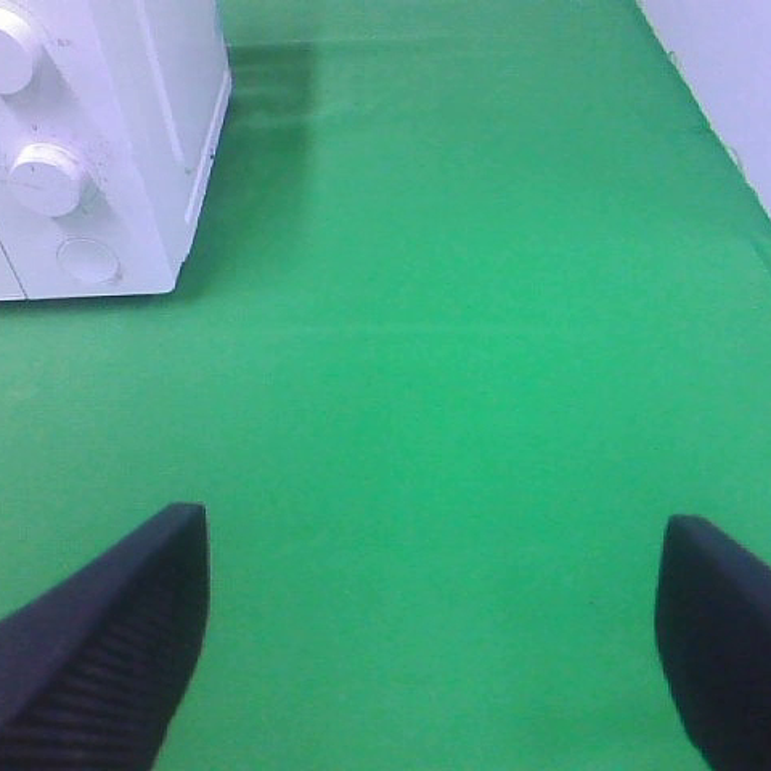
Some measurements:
I need to move sideways to line up with the round button located at [90, 261], and the move is 20.9 centimeters left.
The end effector reaches the microwave located at [76, 111] with its fingertips after moving 18.7 centimeters left, 4.0 centimeters up and 35.0 centimeters forward.
Along the camera's viewing axis, the round button located at [90, 261] is 49.8 centimeters out.
